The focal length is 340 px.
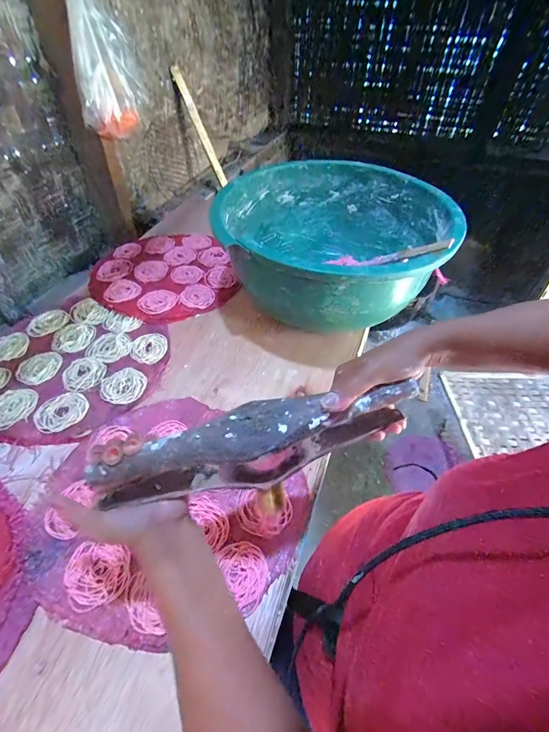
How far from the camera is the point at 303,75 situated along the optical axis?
1888 millimetres

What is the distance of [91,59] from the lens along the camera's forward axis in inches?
28.51

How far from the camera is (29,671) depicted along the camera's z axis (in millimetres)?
355

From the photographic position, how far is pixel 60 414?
1.823 feet

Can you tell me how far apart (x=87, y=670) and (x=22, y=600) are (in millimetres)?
111

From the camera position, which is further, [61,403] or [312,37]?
[312,37]

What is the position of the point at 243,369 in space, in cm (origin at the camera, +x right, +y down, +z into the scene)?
(-5.9, 0.7, 64.4)

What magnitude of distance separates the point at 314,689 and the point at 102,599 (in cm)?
25.2

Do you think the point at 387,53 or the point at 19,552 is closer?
the point at 19,552

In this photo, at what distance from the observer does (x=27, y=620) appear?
381 millimetres

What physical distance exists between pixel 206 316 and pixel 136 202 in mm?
695

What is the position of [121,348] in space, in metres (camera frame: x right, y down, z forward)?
(-0.295, -0.034, 0.663)

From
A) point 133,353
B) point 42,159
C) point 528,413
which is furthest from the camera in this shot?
point 528,413

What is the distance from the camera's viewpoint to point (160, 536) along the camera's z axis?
0.318 metres

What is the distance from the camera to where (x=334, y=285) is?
541 mm

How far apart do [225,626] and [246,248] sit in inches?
19.21

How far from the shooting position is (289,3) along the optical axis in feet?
5.465

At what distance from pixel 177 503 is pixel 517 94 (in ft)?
7.061

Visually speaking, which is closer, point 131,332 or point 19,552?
point 19,552

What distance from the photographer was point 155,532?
12.52 inches

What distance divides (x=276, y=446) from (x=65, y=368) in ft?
1.664

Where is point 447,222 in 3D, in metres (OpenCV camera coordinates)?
(0.322, -0.267, 0.637)

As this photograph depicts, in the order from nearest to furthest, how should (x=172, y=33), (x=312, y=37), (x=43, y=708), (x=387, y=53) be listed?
(x=43, y=708)
(x=172, y=33)
(x=387, y=53)
(x=312, y=37)
